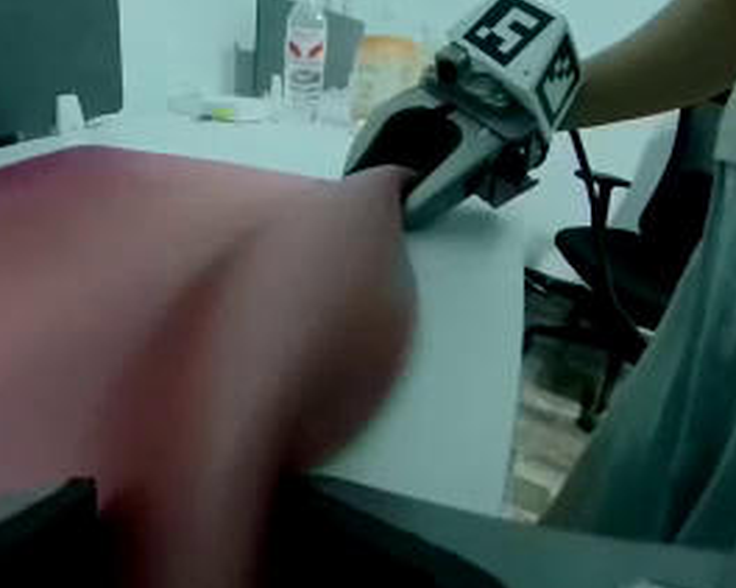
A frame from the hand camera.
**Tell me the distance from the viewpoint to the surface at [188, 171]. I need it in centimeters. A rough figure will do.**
35cm.

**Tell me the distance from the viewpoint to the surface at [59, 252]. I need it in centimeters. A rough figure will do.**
19cm.

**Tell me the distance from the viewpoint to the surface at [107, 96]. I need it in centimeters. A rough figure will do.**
52cm.

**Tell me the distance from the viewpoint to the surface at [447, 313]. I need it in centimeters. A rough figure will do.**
24cm.

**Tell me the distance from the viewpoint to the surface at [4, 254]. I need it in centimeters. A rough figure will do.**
17cm.

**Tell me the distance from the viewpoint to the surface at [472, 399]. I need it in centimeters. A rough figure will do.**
18cm.

